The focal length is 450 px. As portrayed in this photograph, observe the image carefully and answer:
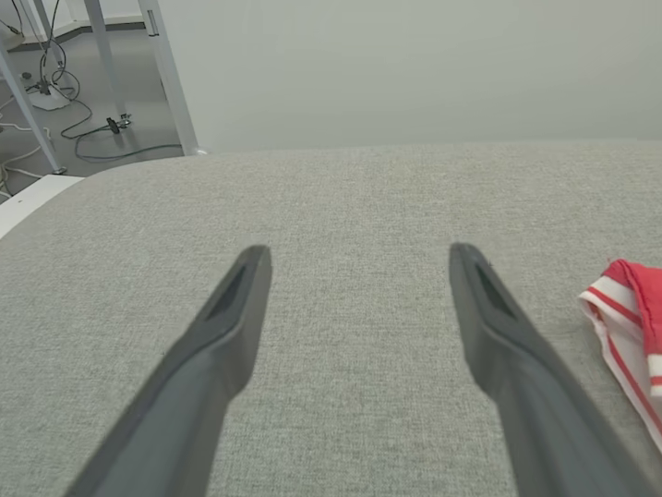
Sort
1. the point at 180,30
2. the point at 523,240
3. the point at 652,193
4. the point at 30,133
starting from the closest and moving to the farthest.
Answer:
the point at 523,240 → the point at 652,193 → the point at 180,30 → the point at 30,133

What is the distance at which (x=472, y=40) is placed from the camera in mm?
563

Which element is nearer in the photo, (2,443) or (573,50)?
(2,443)

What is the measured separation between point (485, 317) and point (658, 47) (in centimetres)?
64.2

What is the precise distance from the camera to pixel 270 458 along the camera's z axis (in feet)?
0.647

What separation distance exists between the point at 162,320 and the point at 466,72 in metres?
0.512

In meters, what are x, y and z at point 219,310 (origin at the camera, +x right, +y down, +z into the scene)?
(-0.021, 0.011, 0.084)

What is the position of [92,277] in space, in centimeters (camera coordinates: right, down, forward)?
(-16.2, 1.9, 30.9)

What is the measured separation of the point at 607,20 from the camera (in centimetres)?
52.2

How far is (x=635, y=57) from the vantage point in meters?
0.542

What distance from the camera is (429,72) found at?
0.598m

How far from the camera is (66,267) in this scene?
32.4cm

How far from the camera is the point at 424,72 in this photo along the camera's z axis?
1.968ft

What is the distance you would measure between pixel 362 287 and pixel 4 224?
767mm

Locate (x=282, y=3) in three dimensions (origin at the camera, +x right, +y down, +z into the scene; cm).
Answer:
(-6.3, -32.2, 57.3)

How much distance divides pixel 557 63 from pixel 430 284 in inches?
18.24

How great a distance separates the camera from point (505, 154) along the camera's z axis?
39.6 centimetres

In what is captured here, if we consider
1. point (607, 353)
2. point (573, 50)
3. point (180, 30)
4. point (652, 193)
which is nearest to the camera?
point (607, 353)

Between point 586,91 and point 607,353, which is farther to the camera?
point 586,91

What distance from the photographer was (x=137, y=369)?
24.1 cm

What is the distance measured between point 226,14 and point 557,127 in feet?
1.584

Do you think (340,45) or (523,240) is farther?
(340,45)

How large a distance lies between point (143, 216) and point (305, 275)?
0.542 feet
